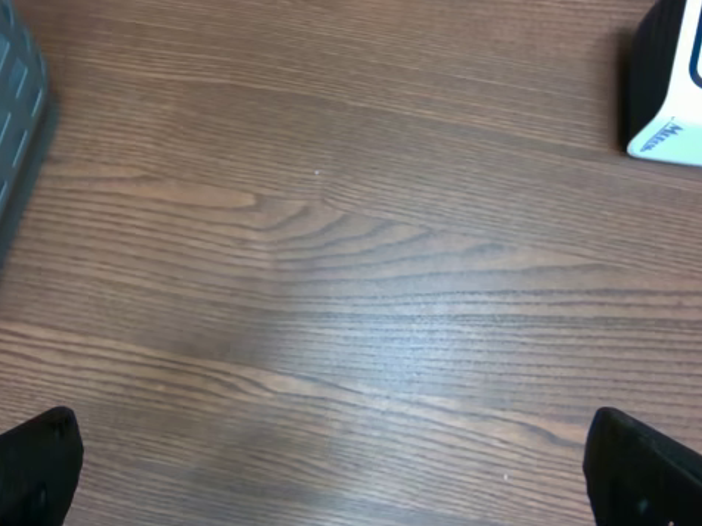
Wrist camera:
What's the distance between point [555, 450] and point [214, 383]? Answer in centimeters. 23.7 centimeters.
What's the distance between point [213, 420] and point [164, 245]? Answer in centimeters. 12.7 centimeters.
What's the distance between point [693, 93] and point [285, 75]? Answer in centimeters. 29.1 centimeters.
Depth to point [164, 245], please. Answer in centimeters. 33.7 centimeters.
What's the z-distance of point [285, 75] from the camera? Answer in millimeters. 378 millimeters.
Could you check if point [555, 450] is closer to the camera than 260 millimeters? No.
